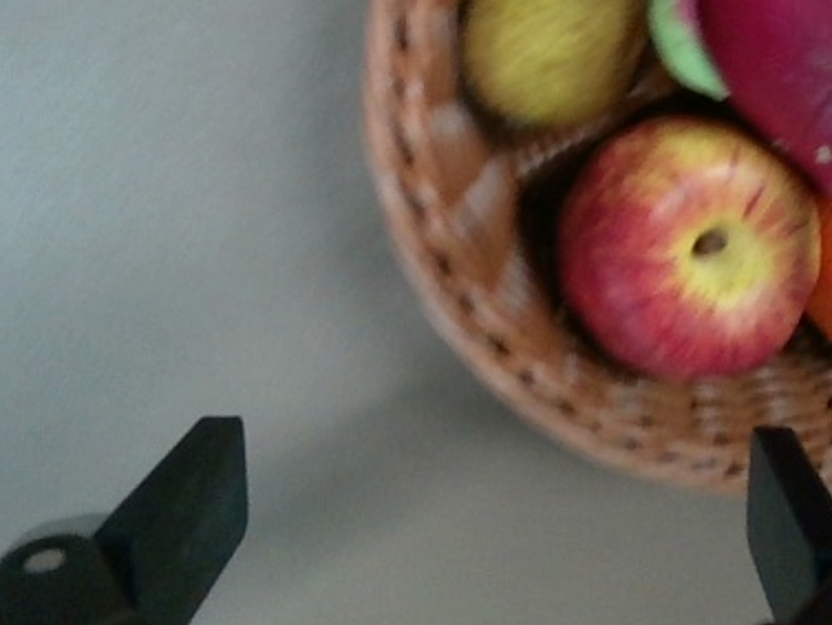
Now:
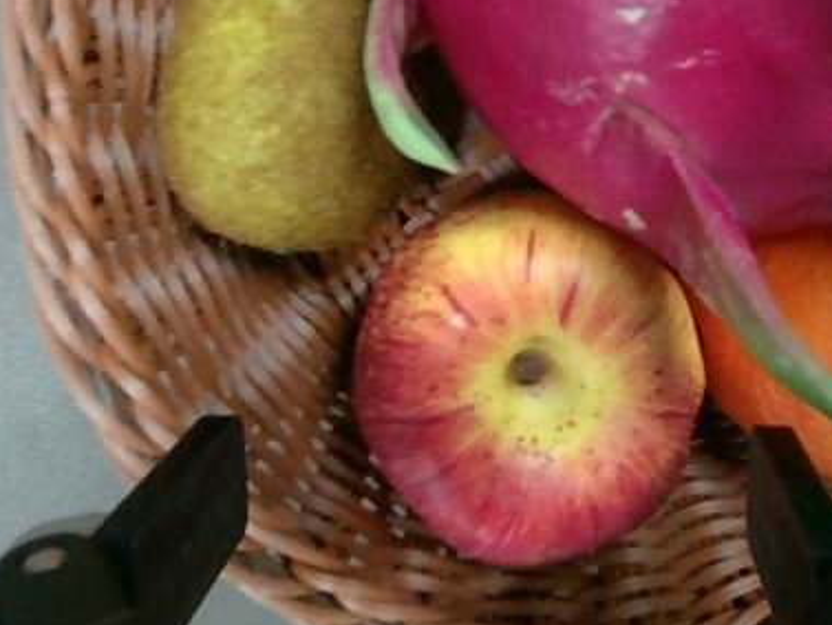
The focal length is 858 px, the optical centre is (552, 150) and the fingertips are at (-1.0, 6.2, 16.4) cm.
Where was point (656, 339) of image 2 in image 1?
[802, 239]
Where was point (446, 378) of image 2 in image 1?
[662, 238]
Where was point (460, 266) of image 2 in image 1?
[684, 161]
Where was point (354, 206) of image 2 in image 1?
[601, 102]
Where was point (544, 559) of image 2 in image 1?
[689, 376]
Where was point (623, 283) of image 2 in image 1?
[789, 196]
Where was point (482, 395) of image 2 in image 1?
[681, 254]
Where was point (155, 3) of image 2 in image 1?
out of view
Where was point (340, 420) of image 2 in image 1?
[522, 248]
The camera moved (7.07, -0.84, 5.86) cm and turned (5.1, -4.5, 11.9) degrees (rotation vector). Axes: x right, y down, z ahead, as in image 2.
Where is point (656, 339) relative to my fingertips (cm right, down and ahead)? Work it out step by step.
Same point in image 1: (802, 239)
Lens distortion: small
Without the rotation = (802, 239) rotated by (-5.1, 4.5, -11.9) degrees = (901, 257)
Disparity in x = 901 - 656 = 245 px
Pixels from centre = 901 - 552 = 349 px
Depth = (focal length × move right - pixels from centre × move ahead) / disparity = (858 × 7.07 - 349 × 5.86) / 245 = (6066.06 - 2045.14) / 245 = 4020.92 / 245 = 16.4 cm
Right of the camera = (x - centre x) × depth / focal length = (656 - 552) × 16.4 / 858 = 2.0 cm
Down from the camera = (y - centre y) × depth / focal length = (339 - 150) × 16.4 / 858 = 3.6 cm
From the fingertips = (right, down, depth) - fingertips = (2.0, 3.6, 16.4) - (-1.0, 6.2, 16.4) = (3.0, -2.6, 0.0) cm
If I closed now, would that point be between the fingertips? no
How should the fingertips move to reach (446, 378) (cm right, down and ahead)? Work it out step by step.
Same point in image 1: (662, 238)
Lens distortion: small
Without the rotation = (662, 238) rotated by (-5.1, 4.5, -11.9) degrees = (757, 285)
Disparity in x = 757 - 446 = 311 px
Pixels from centre = 757 - 552 = 205 px
Depth = (focal length × move right - pixels from centre × move ahead) / disparity = (858 × 7.07 - 205 × 5.86) / 311 = (6066.06 - 1201.3) / 311 = 4864.76 / 311 = 15.6 cm
Right of the camera = (x - centre x) × depth / focal length = (446 - 552) × 15.6 / 858 = -1.9 cm
Down from the camera = (y - centre y) × depth / focal length = (378 - 150) × 15.6 / 858 = 4.1 cm
From the fingertips = (right, down, depth) - fingertips = (-1.9, 4.1, 15.6) - (-1.0, 6.2, 16.4) = (-0.9, -2.1, -0.8) cm
If I closed now, would that point be between the fingertips? no
